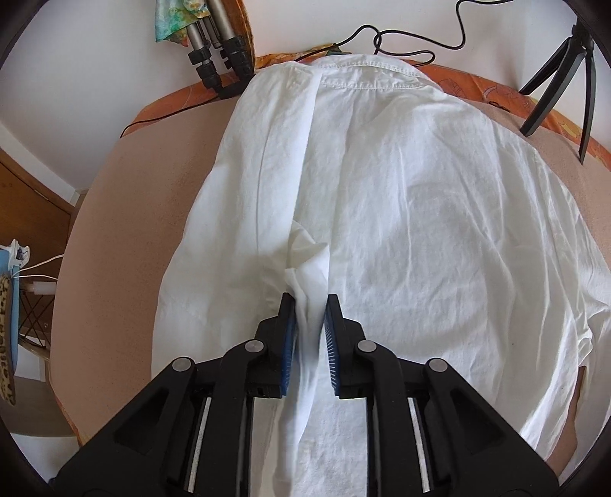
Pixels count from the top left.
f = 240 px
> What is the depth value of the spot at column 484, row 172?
Somewhere near 0.139 meters.
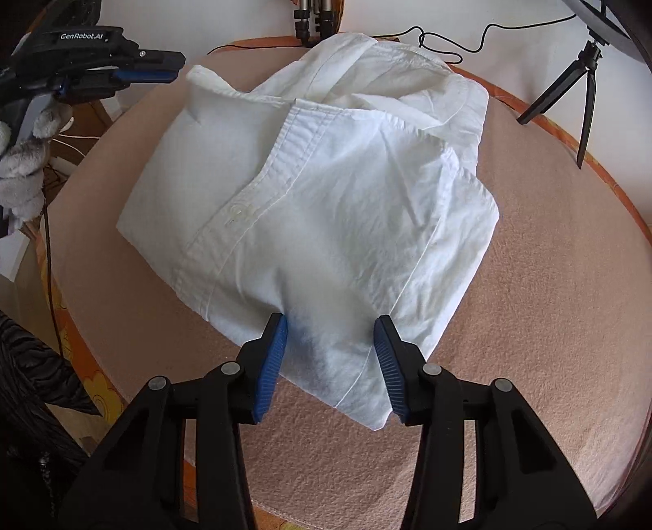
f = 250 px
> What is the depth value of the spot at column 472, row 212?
Somewhere near 0.125 meters.
